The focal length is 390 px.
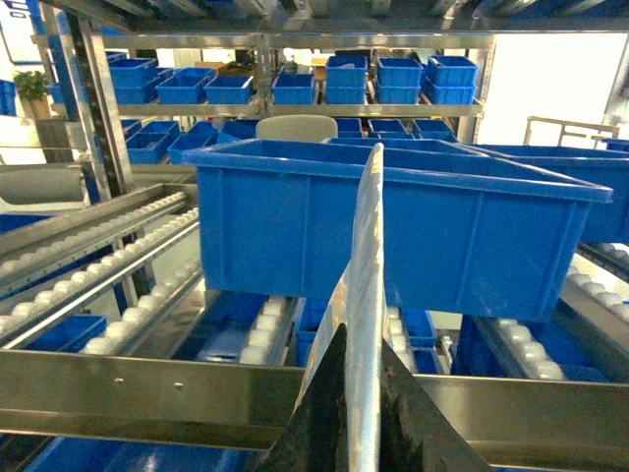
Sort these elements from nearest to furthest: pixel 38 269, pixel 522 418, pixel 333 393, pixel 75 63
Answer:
pixel 333 393
pixel 522 418
pixel 38 269
pixel 75 63

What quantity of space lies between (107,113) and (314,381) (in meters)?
1.18

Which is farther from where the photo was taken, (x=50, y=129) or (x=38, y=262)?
(x=50, y=129)

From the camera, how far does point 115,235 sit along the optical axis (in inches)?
36.49

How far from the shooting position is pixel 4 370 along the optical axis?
0.39 metres

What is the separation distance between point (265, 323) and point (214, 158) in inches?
8.17

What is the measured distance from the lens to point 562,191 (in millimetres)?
427

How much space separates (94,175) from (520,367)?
3.783ft

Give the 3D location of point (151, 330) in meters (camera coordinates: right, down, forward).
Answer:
(-0.210, 0.105, 0.479)

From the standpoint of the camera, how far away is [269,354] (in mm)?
443

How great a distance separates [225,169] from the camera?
1.521 feet

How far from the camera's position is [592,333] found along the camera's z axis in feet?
1.49

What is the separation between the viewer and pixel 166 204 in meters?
1.15

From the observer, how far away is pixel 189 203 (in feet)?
4.15

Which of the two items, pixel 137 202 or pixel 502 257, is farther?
pixel 137 202

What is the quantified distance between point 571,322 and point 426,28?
0.82m

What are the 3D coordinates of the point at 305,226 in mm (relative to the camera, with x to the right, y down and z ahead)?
(-22, -22, 474)
